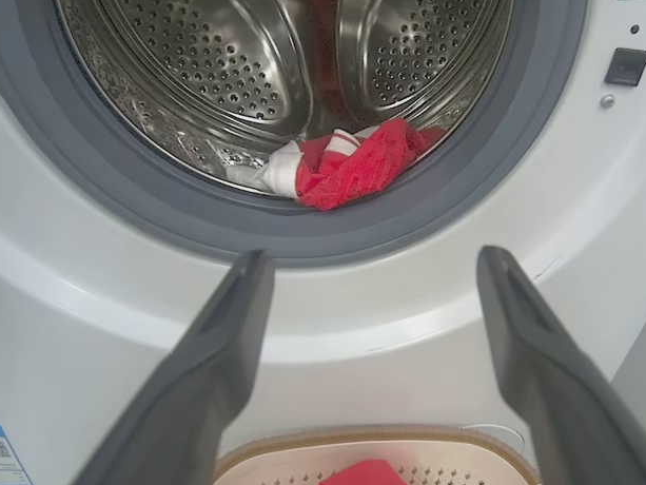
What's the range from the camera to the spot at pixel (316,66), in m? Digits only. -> 0.655
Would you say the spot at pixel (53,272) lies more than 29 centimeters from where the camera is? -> yes
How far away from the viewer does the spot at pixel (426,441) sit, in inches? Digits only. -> 18.3
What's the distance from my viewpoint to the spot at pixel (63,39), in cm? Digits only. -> 33.6
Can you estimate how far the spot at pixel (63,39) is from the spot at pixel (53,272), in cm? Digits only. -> 15.8
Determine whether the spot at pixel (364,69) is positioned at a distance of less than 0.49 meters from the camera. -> no
